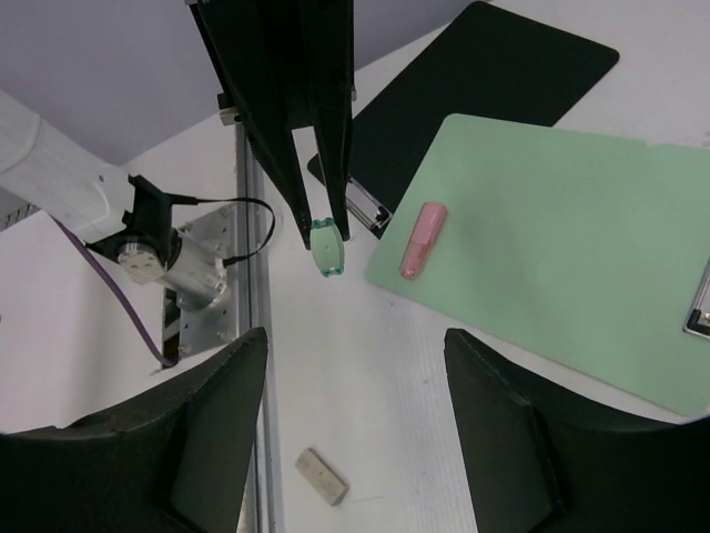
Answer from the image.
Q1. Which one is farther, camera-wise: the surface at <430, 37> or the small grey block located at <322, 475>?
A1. the surface at <430, 37>

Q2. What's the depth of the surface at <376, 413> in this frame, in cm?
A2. 40.6 centimetres

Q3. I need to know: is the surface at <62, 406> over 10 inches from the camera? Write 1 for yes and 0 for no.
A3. 1

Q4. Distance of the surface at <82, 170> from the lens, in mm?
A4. 371 millimetres

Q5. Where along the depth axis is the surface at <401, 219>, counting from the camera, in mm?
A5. 476 millimetres

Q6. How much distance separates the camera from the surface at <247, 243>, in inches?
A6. 22.0 inches

